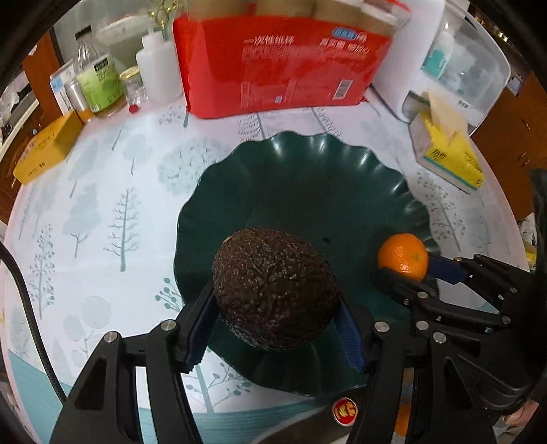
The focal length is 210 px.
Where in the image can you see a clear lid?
(465,61)

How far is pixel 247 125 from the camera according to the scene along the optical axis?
0.244 m

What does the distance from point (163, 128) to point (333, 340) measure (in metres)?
0.313

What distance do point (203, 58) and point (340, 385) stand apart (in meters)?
0.313

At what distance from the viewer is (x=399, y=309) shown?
0.154 metres

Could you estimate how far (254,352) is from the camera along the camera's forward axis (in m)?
0.129

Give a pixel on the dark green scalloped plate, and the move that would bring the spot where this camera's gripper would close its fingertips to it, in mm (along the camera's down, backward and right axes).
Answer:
(307,178), offset (-88, -73, 36)

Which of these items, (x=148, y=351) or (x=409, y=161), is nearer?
(x=148, y=351)

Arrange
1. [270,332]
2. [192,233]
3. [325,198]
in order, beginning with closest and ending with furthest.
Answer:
[270,332] → [192,233] → [325,198]

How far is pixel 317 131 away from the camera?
249 millimetres

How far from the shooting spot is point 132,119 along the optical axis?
24.6cm

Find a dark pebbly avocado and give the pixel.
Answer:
(275, 289)

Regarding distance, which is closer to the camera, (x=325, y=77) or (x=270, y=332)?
(x=270, y=332)

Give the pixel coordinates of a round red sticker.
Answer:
[345,408]

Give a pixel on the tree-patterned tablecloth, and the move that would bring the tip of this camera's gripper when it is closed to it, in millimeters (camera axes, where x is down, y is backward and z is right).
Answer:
(102, 212), offset (-56, -49, -191)

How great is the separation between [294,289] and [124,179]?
23.5cm

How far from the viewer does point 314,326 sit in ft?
0.274

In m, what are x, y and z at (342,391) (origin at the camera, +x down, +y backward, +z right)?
(0.116, -0.113, 0.051)

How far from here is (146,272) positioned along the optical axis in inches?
6.32

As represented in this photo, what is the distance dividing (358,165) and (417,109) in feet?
0.700

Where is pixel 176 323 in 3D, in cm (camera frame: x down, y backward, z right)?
(3.6, -7.0, -3.7)

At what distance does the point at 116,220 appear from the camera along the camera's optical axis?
6.99 inches
